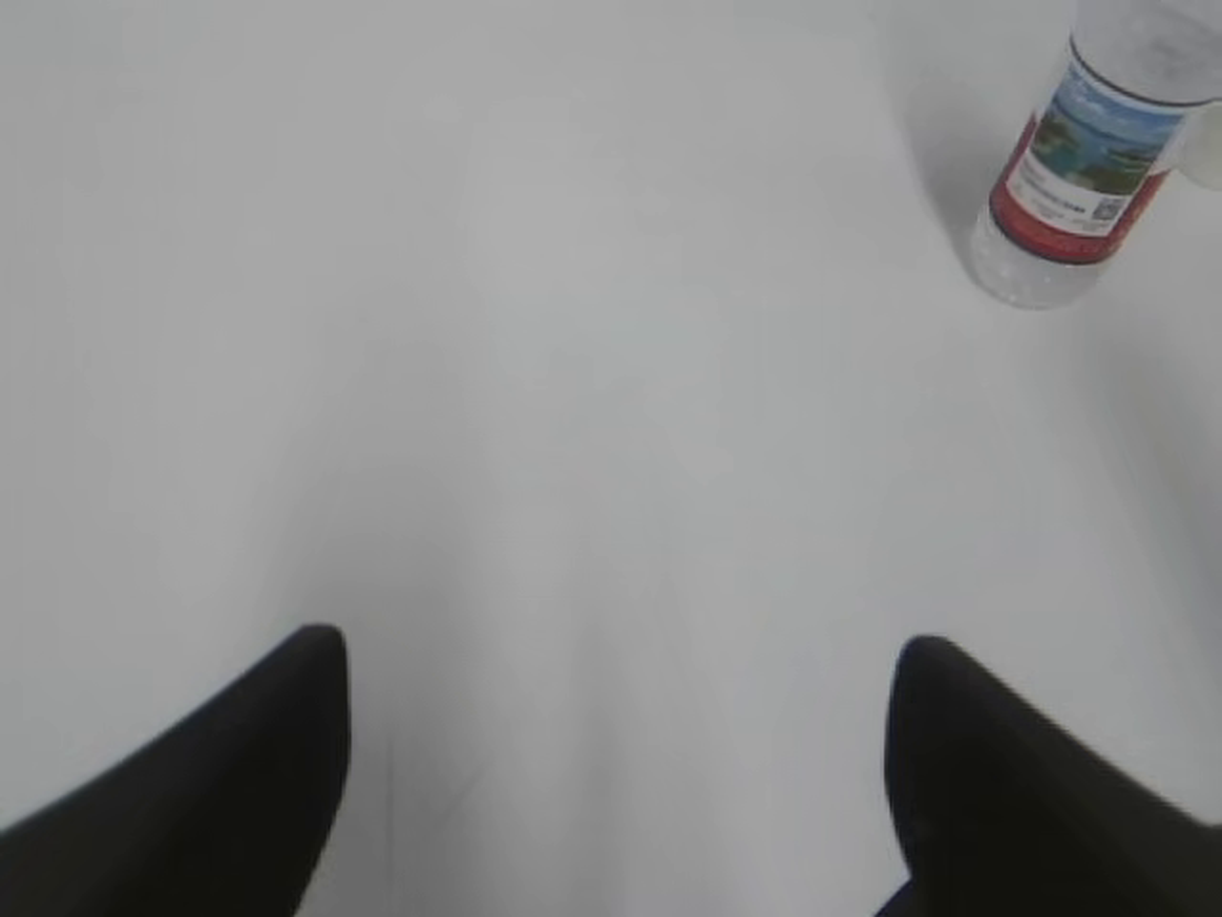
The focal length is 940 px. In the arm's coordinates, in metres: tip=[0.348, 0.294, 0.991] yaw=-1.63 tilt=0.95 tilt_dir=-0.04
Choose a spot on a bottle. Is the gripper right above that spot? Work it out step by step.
Bottle: pixel (1083, 172)
Spot straight below the gripper: (635, 898)
Offset right in the picture ≈ 0.183 m
Offset up in the picture ≈ 0.255 m
Picture right, in the arm's axes = (cos(yaw), sin(yaw)) = (cos(-1.63), sin(-1.63)) = (-0.059, -0.998)
Picture up, in the arm's axes = (-sin(yaw), cos(yaw)) = (0.998, -0.059)
Move = offset right * picture right + offset up * picture up = 0.183 * (-0.059, -0.998) + 0.255 * (0.998, -0.059) = (0.244, -0.198) m
New position = tip + move = (0.348, 0.294) + (0.244, -0.198) = (0.592, 0.096) m
Distance to move = sqrt(0.244^2 + (-0.198)^2) = 0.314 m
Lined up (within 0.02 m)? 0.314 >= 0.02, so no
